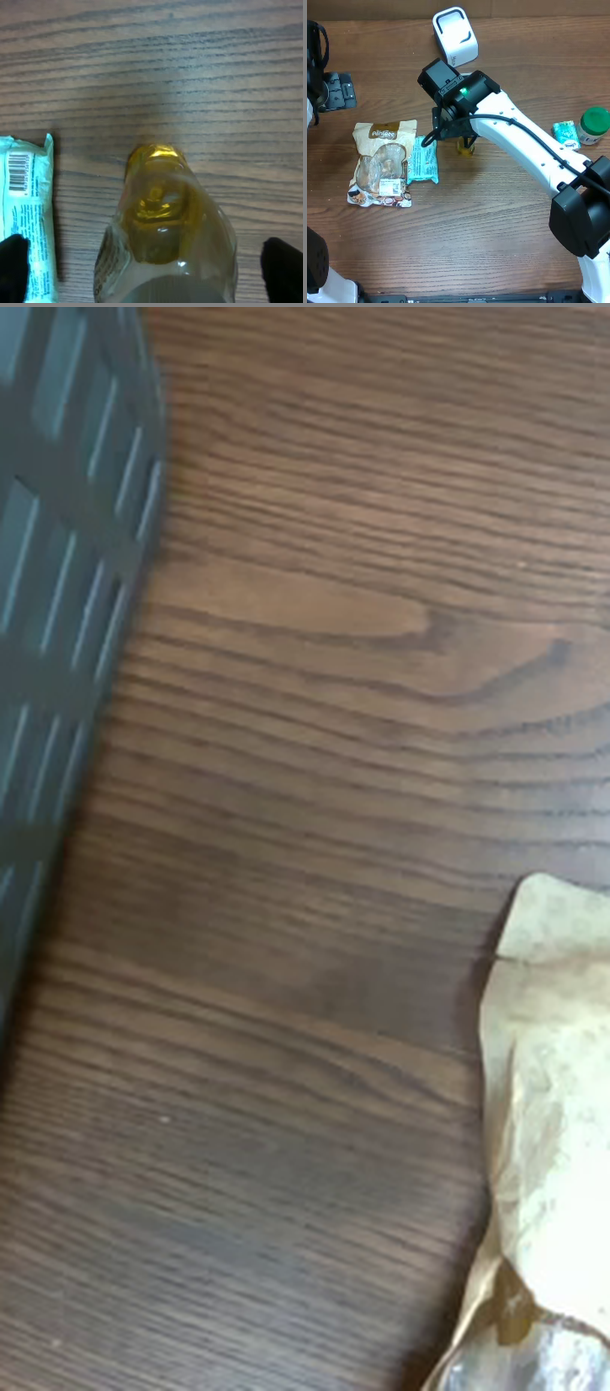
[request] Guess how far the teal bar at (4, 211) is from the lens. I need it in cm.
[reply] approx. 18.1 centimetres
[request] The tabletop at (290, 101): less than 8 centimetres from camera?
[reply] no
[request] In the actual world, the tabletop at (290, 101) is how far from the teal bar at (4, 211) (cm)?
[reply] approx. 21.3 centimetres
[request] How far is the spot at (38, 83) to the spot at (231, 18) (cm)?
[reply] approx. 14.3 centimetres
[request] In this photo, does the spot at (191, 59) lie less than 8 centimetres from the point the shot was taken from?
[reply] no
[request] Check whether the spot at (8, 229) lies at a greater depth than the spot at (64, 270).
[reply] no
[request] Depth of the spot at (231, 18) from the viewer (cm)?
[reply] approx. 18.7 centimetres
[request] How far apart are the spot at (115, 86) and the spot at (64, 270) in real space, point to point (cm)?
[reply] approx. 14.7 centimetres
